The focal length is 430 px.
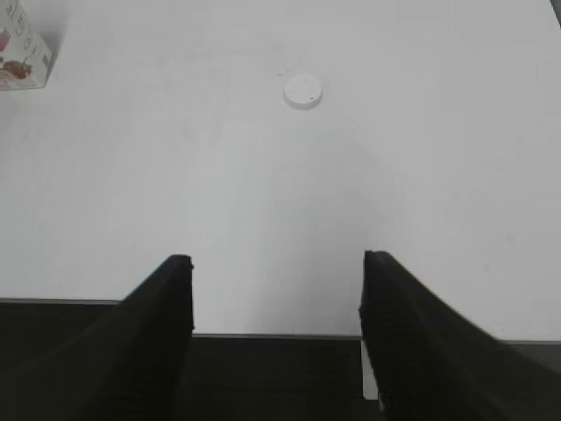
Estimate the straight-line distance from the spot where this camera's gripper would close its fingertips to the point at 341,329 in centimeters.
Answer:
23.5

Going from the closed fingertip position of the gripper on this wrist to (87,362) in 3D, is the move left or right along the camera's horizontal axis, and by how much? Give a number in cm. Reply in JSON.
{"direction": "left", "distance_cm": 3.1}

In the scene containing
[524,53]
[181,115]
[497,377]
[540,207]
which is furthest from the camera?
[524,53]

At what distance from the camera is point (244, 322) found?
33.9cm

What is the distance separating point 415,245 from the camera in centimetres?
37.2

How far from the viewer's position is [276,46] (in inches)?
19.02

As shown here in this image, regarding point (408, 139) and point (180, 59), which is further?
point (180, 59)

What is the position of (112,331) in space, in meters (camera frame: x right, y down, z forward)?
(-0.031, 0.025, 0.080)

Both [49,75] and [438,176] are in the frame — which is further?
[49,75]

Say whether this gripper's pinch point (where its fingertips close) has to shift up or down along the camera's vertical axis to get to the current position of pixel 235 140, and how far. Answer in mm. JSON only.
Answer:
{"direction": "up", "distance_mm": 78}

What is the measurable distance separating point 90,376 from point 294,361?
0.291 m

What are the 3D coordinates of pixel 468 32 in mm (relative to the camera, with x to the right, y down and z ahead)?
(212, -185, 495)

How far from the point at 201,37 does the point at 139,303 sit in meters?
0.451

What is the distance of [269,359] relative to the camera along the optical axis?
337 mm

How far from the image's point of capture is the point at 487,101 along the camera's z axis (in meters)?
0.448

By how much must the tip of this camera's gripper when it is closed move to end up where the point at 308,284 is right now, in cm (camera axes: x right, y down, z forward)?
(2.3, 4.9, 23.3)

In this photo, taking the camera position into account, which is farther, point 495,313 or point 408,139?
point 408,139

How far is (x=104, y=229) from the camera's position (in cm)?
37.6

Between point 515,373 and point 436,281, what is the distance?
306 mm

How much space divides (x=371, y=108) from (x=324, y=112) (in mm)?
48

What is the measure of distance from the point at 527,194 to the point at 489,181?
0.034m

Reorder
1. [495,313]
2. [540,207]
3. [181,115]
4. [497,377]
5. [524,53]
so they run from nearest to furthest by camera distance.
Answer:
1. [497,377]
2. [495,313]
3. [540,207]
4. [181,115]
5. [524,53]

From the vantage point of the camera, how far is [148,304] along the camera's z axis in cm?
9.0

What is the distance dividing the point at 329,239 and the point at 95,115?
0.869ft

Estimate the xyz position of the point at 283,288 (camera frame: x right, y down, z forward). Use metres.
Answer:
(0.001, 0.077, 0.352)

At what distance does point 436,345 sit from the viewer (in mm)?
76

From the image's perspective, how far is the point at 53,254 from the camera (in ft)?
1.194
